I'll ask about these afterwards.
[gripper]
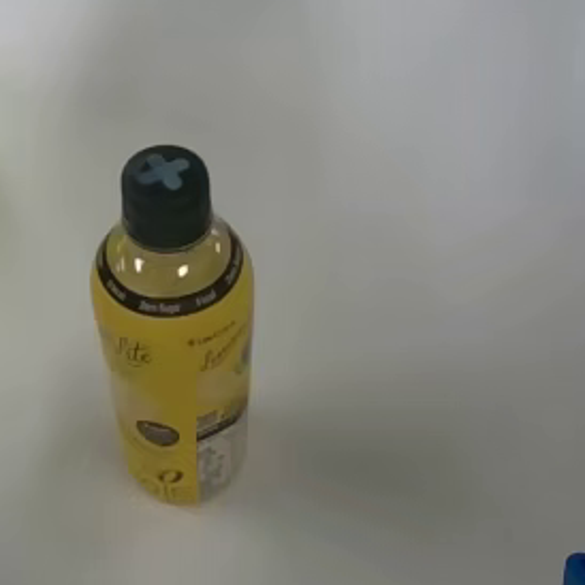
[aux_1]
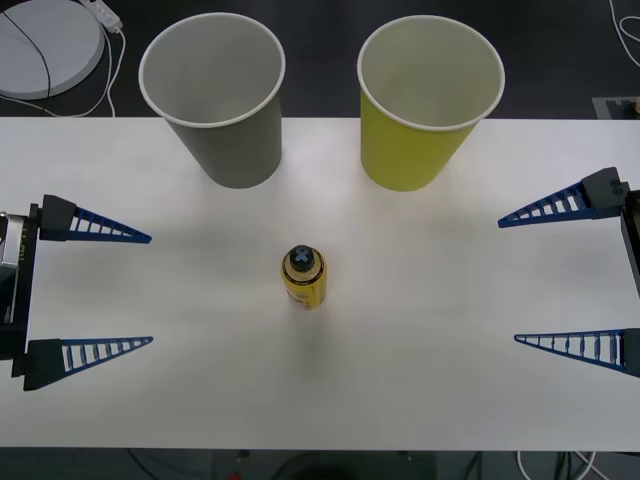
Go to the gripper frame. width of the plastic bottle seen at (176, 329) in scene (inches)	2.4
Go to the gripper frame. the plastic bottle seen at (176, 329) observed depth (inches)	12.0
